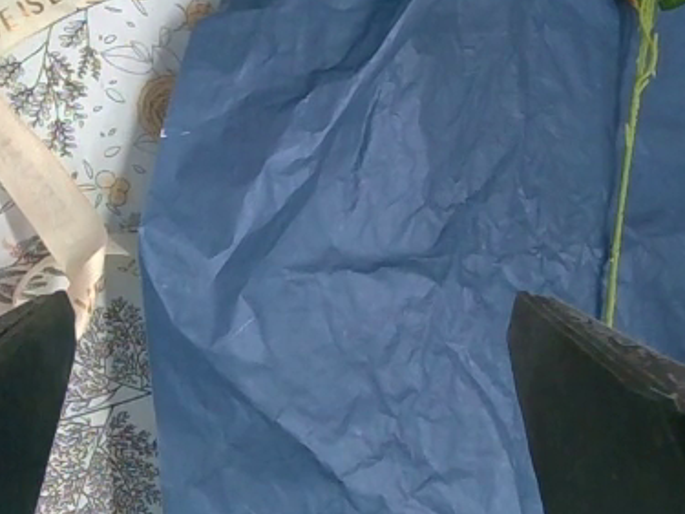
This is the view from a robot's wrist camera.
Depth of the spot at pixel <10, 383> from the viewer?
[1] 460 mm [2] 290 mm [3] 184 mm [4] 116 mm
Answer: 4
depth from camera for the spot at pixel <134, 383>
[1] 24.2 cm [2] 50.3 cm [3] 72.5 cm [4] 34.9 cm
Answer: 4
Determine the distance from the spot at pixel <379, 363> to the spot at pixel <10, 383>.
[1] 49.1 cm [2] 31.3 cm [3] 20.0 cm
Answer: 2
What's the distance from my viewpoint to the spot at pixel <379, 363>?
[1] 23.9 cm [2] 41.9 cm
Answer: 2
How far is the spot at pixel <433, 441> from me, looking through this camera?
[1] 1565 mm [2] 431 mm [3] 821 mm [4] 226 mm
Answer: 2
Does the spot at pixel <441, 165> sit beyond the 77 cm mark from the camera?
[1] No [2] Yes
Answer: 1
